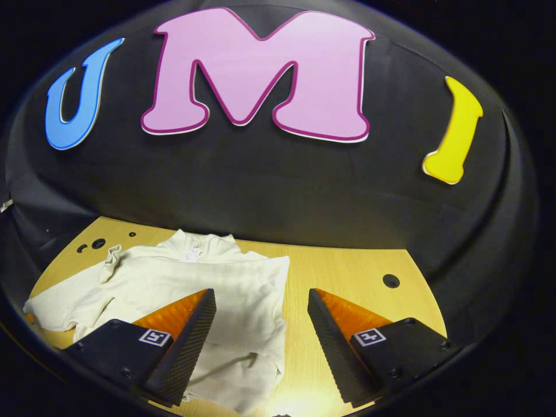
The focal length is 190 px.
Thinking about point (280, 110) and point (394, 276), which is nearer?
point (280, 110)

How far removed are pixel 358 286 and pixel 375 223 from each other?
0.178m

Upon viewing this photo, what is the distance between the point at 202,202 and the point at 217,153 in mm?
150

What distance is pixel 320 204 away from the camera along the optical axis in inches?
14.71

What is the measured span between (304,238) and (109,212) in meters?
0.641

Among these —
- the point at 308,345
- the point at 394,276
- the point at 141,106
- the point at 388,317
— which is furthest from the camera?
the point at 394,276

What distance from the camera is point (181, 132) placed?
0.781 feet

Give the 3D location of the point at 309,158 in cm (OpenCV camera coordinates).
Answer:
(5.3, -9.2, 29.5)

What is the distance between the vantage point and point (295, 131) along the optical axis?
0.258 m

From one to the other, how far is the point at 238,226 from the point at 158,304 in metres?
0.285

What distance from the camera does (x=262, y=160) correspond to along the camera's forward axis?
29.6 centimetres

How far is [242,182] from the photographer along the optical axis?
33.4cm

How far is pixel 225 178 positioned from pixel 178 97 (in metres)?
0.185

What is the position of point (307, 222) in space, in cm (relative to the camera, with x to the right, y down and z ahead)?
(6.9, 3.7, 42.3)

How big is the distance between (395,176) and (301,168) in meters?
0.198

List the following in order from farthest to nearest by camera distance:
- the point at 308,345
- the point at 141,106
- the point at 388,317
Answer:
the point at 388,317, the point at 308,345, the point at 141,106

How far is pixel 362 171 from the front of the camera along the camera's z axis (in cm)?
31.1

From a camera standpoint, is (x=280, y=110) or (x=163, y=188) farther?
(x=163, y=188)

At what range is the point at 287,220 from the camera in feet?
1.373

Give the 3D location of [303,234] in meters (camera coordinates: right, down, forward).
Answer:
(0.065, 0.075, 0.464)

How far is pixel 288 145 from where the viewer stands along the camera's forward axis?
277 millimetres

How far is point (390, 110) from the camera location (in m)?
0.228
